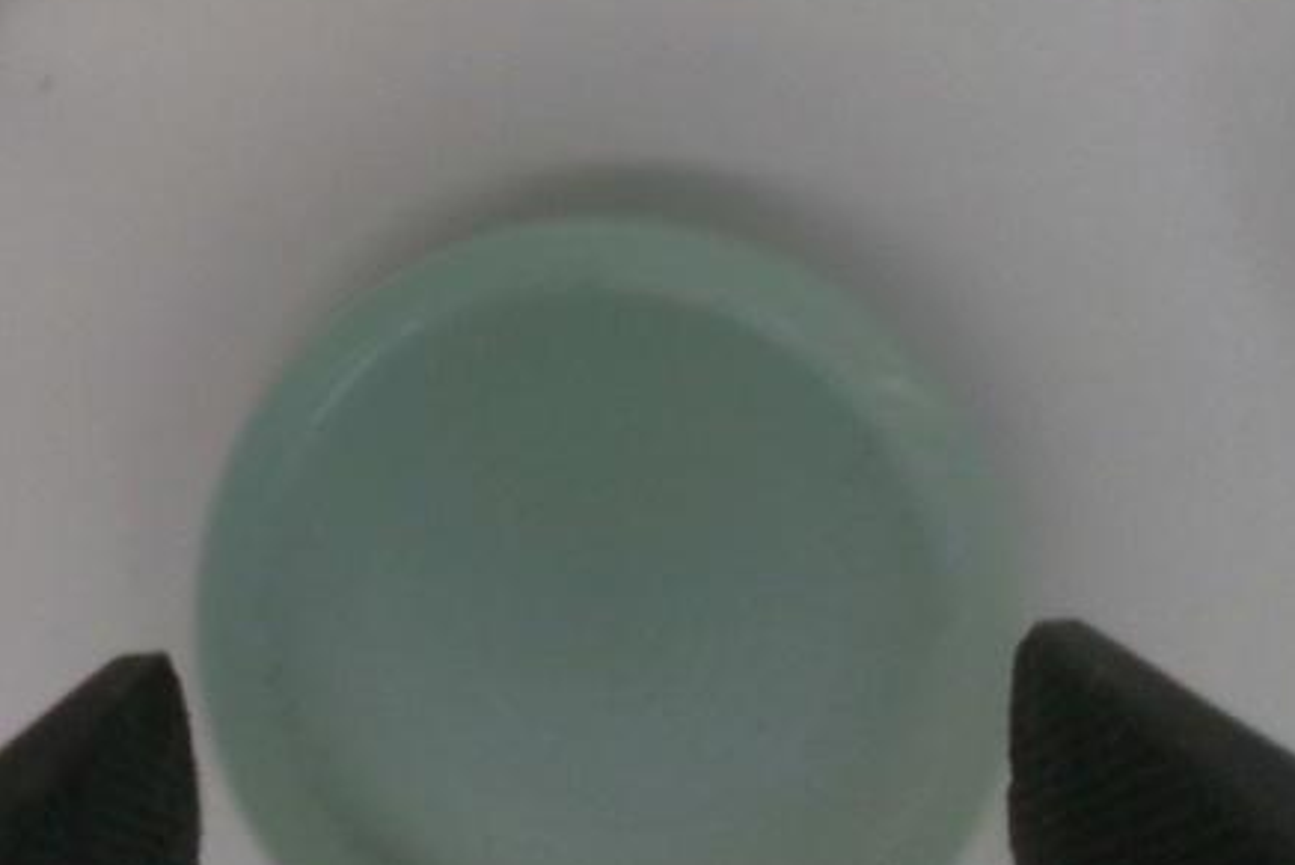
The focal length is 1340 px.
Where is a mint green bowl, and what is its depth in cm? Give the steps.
Position in the image: (601, 575)
Edges: (200, 573), (1017, 573)
Apparent size = 1017 - 200 = 817 px
Real size ≈ 18.9 cm
Depth = focal length · real size / apparent size = 1340 · 18.9 / 817 = 31.0 cm
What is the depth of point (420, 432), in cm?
32.0
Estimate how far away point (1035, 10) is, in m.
0.337
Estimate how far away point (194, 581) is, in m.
0.313
